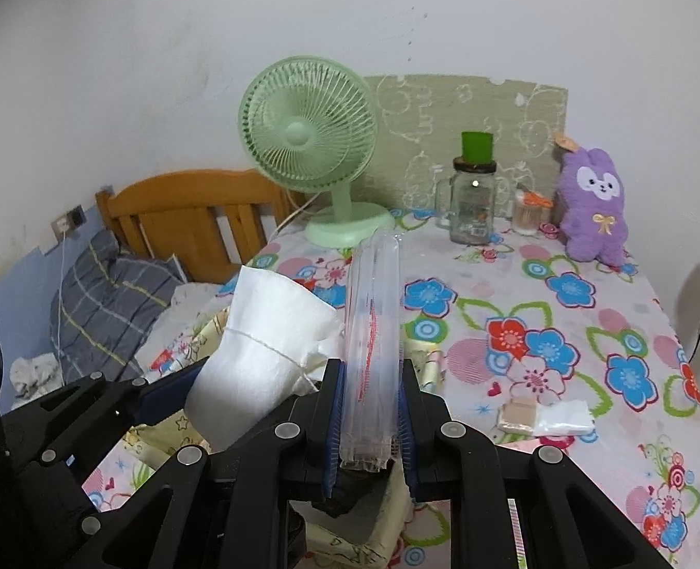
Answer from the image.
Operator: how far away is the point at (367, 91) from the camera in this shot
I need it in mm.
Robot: About 375 millimetres.
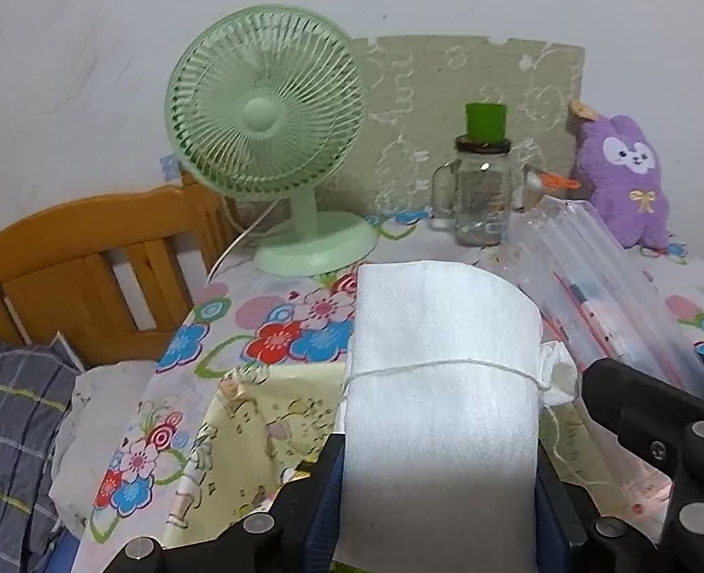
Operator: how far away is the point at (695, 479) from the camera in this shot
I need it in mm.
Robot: About 47 millimetres.
